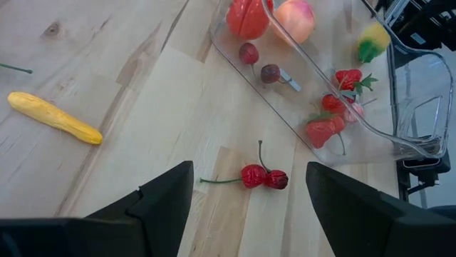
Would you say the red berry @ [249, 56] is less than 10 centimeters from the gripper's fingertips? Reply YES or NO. NO
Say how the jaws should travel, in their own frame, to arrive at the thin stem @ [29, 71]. left 16.6 centimeters, then up 3.8 centimeters, then forward 8.5 centimeters
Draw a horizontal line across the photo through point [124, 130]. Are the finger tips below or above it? below
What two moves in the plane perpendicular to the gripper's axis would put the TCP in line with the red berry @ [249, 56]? right 1.2 centimeters, then up 4.6 centimeters
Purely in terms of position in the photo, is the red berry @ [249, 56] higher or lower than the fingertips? higher
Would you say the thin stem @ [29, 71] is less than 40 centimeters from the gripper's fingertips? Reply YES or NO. YES
